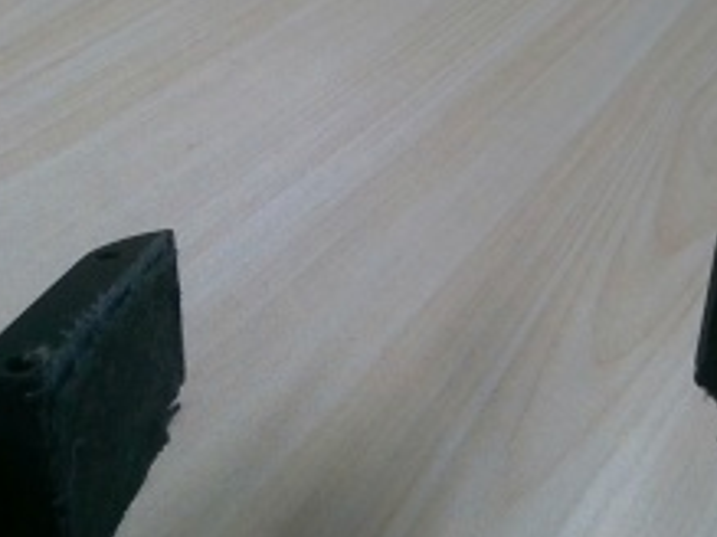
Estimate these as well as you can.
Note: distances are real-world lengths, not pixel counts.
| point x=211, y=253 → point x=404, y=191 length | 50 millimeters. |
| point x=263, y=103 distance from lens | 177 millimeters. |
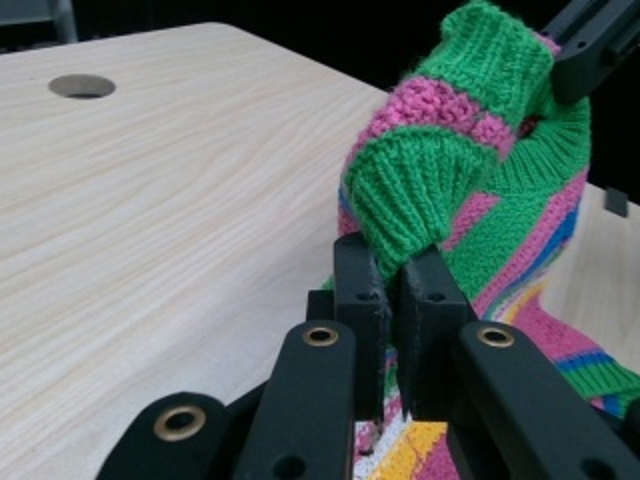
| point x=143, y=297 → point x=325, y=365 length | 183 millimeters. |
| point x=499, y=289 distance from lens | 165 millimeters. |
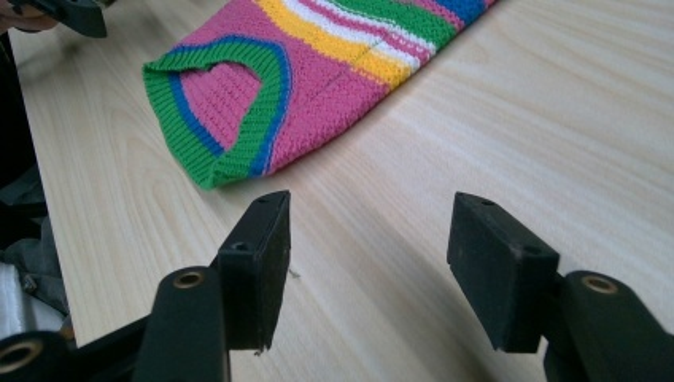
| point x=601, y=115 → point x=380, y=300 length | 109 millimeters. |
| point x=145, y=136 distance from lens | 224 millimeters. |
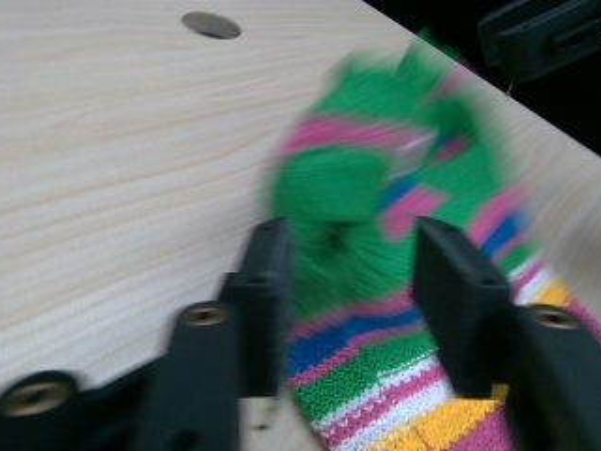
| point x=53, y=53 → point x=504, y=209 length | 303 millimeters. |
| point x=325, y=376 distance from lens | 157 millimeters. |
